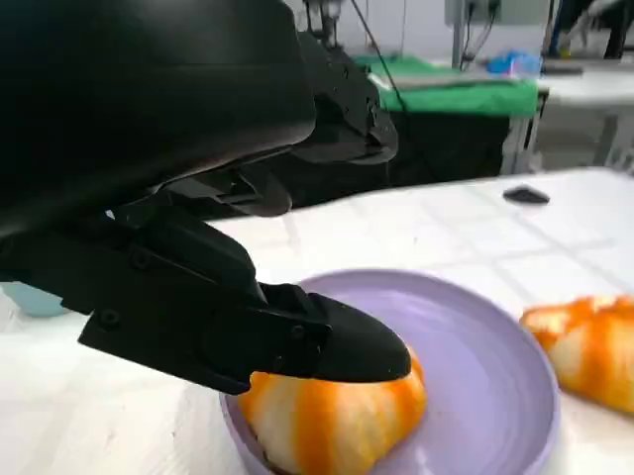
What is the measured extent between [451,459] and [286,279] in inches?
8.48

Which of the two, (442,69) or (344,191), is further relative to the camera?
(442,69)

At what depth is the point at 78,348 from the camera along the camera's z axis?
0.302 meters

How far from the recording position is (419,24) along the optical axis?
6.672 feet

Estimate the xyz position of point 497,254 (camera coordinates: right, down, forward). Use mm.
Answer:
(181, 16, 401)

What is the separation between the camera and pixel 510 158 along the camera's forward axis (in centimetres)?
87.9

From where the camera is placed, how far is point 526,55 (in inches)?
44.23

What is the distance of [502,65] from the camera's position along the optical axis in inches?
45.86

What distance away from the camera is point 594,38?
6.262 feet

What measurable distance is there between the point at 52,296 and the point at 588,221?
566 millimetres

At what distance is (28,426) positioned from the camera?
0.241 m

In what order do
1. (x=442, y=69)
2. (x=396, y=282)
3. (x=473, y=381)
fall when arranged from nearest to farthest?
(x=473, y=381) < (x=396, y=282) < (x=442, y=69)

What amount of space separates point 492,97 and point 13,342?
86.6cm

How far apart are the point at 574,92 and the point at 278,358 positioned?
1.091m

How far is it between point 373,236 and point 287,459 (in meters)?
0.298

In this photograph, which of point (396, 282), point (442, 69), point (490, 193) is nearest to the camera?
point (396, 282)

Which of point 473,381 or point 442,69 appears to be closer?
point 473,381

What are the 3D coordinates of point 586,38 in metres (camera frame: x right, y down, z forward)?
(1.261, -0.963, 1.836)

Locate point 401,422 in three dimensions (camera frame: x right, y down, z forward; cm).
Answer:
(4.1, 9.5, 20.1)

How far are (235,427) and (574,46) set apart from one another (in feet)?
7.848

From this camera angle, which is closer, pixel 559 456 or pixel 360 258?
pixel 559 456

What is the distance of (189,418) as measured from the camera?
241 millimetres

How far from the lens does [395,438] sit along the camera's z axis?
20.0 cm
